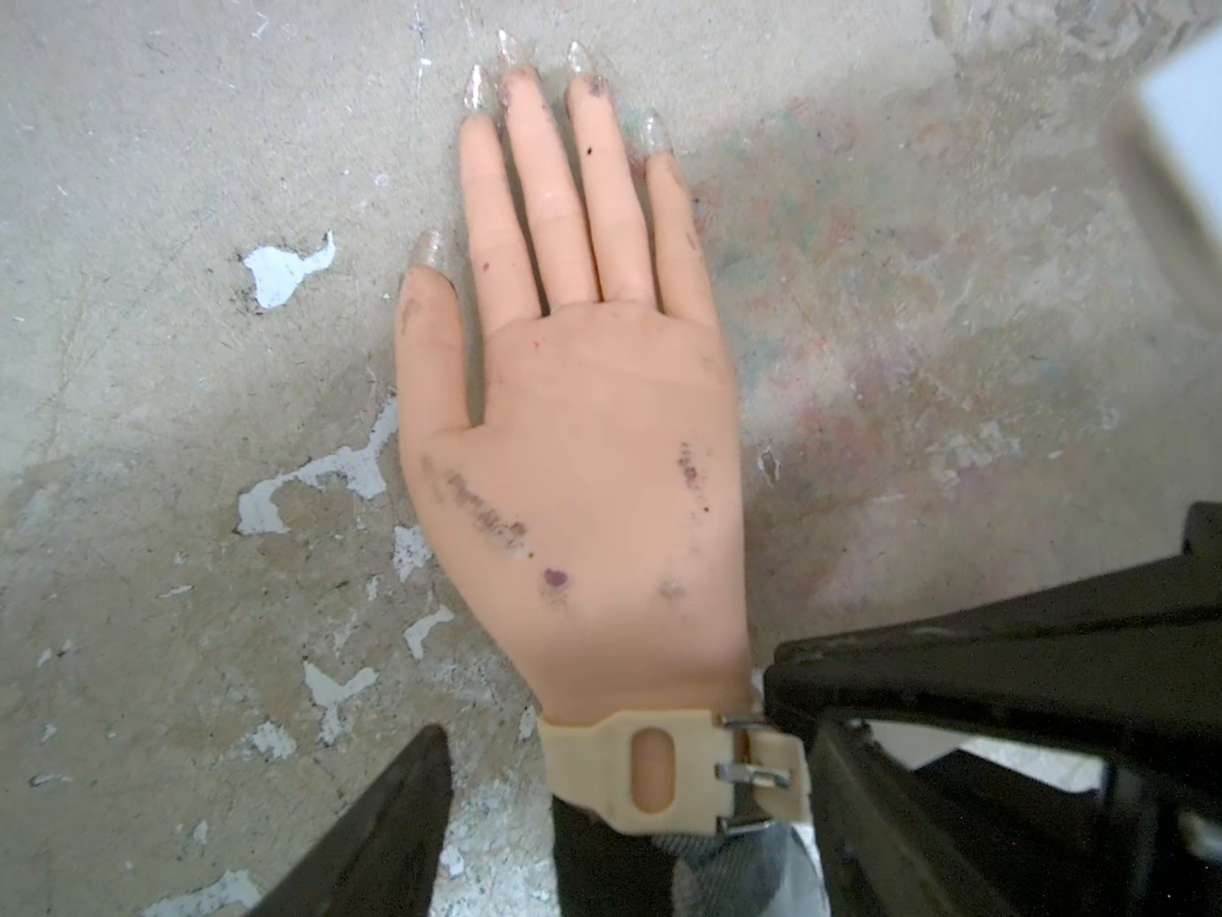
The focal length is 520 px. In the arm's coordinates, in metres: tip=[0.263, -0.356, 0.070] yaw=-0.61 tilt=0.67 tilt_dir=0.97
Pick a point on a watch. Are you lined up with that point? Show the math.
Watch: at (590, 771)
Where the gripper would land if lowered straight down: (637, 740)
Gap right in the image: about -0.010 m
Gap up in the image: about -0.007 m
Image right, in the arm's axes = (cos(yaw), sin(yaw)) = (cos(-0.61), sin(-0.61)) = (0.820, -0.573)
Image up, in the arm's axes = (-sin(yaw), cos(yaw)) = (0.573, 0.820)
Move = gap right * image right + gap up * image up = -0.010 * (0.820, -0.573) + (-0.007) * (0.573, 0.820) = (-0.012, 0.000) m
Goal = tip + move = (0.263, -0.356) + (-0.012, 0.000) = (0.251, -0.356) m
Distance to move = sqrt((-0.012)^2 + 0.000^2) = 0.012 m
Lined up (within 0.02 m)? 0.012 < 0.02, so yes
